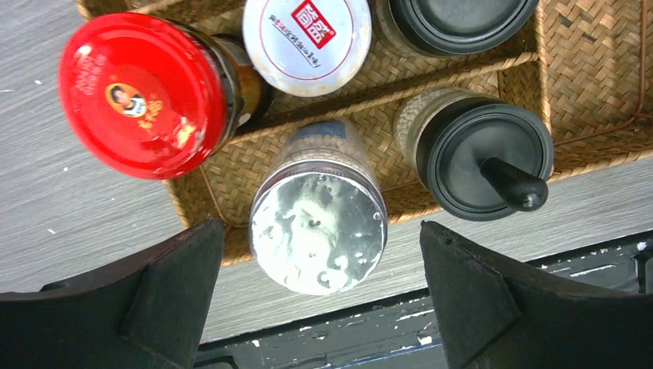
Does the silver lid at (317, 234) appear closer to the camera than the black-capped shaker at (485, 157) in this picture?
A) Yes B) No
A

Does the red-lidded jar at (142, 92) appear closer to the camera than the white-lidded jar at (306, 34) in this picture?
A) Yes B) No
A

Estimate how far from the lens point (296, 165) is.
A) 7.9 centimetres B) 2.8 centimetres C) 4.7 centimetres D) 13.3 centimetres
D

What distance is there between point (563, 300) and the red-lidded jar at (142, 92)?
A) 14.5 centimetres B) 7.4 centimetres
A

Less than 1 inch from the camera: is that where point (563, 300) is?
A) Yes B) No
B

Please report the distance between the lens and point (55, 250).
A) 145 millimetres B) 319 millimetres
B

